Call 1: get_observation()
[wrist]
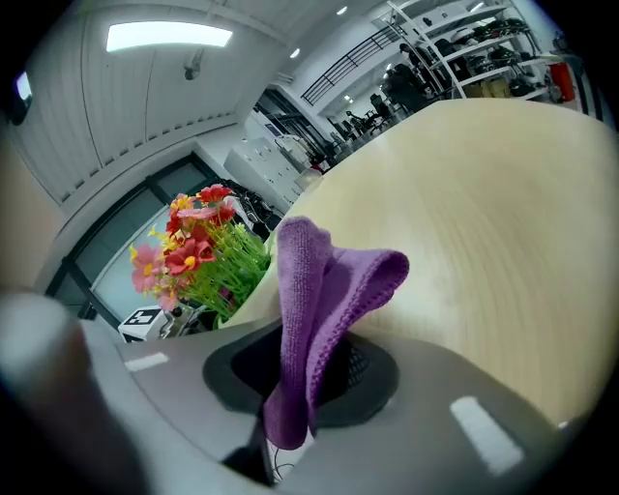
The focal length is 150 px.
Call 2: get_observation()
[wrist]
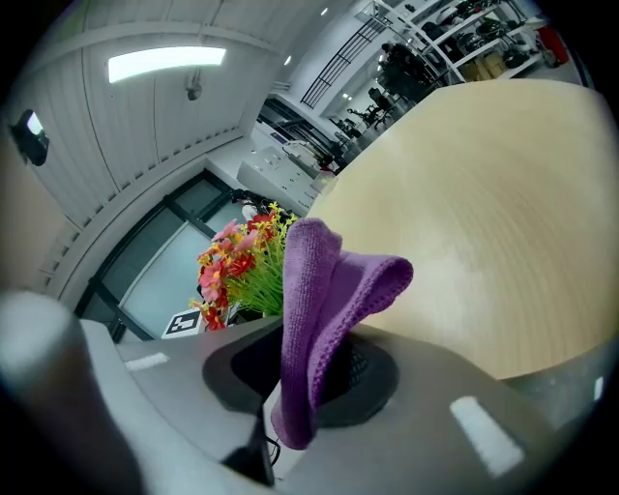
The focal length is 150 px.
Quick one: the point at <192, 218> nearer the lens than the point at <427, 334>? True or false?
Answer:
false
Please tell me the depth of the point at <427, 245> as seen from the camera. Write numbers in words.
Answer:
sixteen centimetres
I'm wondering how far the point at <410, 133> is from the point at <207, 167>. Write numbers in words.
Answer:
three hundred twenty centimetres
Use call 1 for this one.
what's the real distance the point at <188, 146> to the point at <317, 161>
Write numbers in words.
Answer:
three hundred twelve centimetres
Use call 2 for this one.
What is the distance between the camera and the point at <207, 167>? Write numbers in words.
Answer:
two hundred thirty-two centimetres
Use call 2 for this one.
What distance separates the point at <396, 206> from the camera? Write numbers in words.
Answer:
twenty-six centimetres
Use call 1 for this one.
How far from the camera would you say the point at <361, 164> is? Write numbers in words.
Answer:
forty-nine centimetres
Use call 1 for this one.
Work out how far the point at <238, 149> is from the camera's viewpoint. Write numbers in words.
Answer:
one hundred eighty-nine centimetres
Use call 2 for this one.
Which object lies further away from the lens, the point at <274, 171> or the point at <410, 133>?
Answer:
the point at <274, 171>
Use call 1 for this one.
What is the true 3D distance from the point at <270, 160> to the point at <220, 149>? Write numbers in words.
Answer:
one hundred centimetres
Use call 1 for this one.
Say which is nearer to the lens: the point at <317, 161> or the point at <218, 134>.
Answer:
the point at <218, 134>
